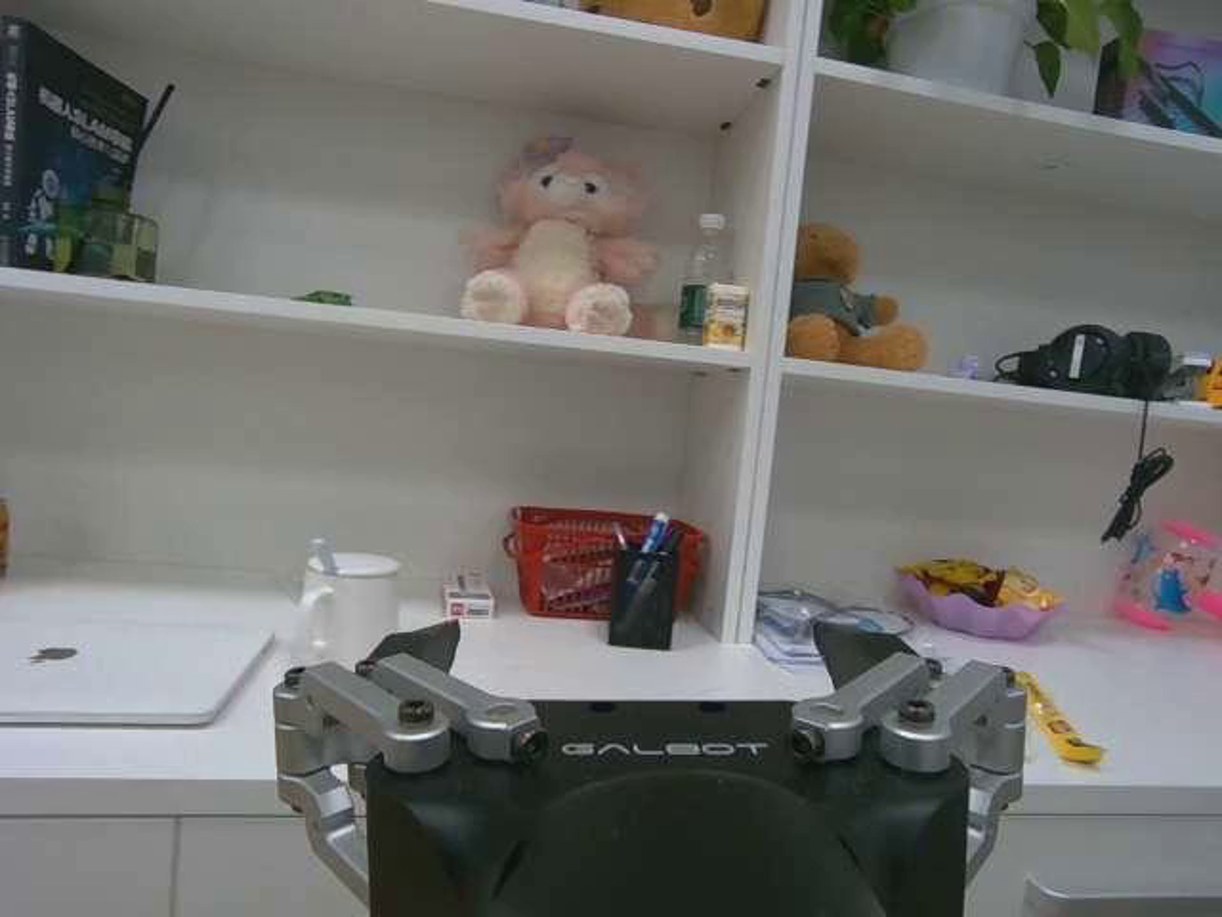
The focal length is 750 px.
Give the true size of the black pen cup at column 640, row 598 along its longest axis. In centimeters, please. 10.6 centimeters.
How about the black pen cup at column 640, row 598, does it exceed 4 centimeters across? Yes.
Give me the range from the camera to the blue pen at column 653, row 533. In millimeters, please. 892 millimeters.
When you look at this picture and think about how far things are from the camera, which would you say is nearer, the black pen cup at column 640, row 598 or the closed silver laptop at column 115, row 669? The closed silver laptop.
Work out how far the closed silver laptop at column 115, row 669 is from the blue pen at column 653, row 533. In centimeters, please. 54.8 centimeters.
